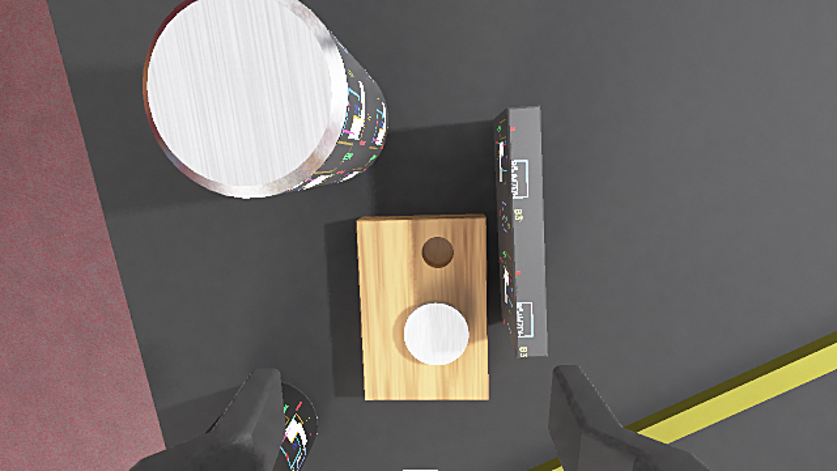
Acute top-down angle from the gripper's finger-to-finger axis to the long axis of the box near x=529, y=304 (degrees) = 87°
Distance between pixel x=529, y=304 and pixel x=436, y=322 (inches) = 2.4 in
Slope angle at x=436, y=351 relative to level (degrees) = 0°
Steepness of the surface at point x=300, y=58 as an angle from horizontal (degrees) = 0°
